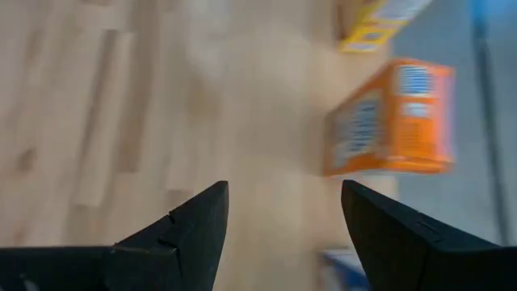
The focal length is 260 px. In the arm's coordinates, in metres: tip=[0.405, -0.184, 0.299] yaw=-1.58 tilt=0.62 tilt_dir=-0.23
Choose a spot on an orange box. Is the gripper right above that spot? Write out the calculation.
Orange box: at (391, 117)
Where the gripper would land: (249, 201)
Offset right in the image ~ 0.081 m
Offset up in the image ~ 0.051 m
Image right, in the arm's axes = (cos(yaw), sin(yaw)) = (cos(-1.58), sin(-1.58)) = (-0.009, -1.000)
Image up, in the arm's axes = (-sin(yaw), cos(yaw)) = (1.000, -0.009)
Move = offset right * image right + offset up * image up = 0.081 * (-0.009, -1.000) + 0.051 * (1.000, -0.009) = (0.050, -0.081) m
Goal = tip + move = (0.405, -0.184) + (0.050, -0.081) = (0.455, -0.265) m
Distance to move = sqrt(0.050**2 + (-0.081)**2) = 0.095 m
Lined up (within 0.02 m)? 0.095 >= 0.02, so no
